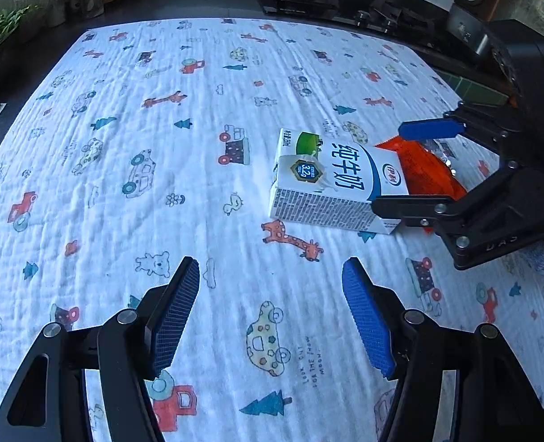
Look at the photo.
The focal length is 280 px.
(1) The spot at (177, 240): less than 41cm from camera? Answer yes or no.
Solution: Yes
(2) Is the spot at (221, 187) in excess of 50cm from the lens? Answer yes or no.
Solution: No
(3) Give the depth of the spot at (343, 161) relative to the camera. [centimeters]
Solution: About 20.7cm
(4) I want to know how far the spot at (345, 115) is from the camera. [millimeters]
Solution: About 308mm
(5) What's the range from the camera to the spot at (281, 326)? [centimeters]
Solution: About 17.6cm
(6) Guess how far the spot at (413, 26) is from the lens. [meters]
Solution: About 0.734m
